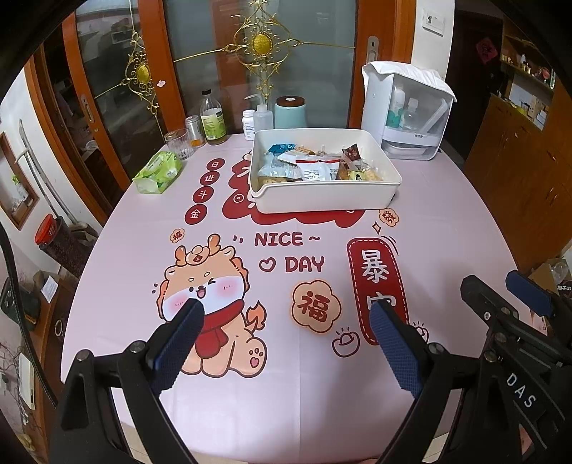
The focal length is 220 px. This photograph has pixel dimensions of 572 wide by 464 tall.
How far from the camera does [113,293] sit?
35.4 centimetres

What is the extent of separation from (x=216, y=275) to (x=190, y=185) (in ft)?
0.982

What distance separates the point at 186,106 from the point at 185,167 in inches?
10.76

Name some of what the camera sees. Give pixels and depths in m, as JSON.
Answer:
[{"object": "snacks", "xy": [315, 168], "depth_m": 0.424}, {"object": "white bin", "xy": [324, 196], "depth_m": 0.423}, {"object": "pink tablecloth", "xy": [250, 393], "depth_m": 0.263}, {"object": "table", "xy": [447, 228], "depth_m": 0.430}]

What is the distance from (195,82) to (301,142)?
0.449 m

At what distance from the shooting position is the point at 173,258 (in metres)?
0.406

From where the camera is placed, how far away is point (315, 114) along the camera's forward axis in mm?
692

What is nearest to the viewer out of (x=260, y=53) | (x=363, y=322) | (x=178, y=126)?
(x=363, y=322)

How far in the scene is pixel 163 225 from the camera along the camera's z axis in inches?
18.18

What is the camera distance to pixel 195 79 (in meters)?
0.555

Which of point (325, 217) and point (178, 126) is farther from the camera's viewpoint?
point (178, 126)

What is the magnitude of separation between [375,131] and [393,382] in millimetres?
621

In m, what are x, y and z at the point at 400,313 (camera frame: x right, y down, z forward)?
(0.198, 0.123, 0.324)

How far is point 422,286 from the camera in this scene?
352mm

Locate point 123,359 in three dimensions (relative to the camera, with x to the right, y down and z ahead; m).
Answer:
(-0.061, 0.045, 0.058)

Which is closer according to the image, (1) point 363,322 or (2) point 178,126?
(1) point 363,322

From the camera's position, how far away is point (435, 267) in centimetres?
37.1

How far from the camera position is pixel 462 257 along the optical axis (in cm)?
38.0
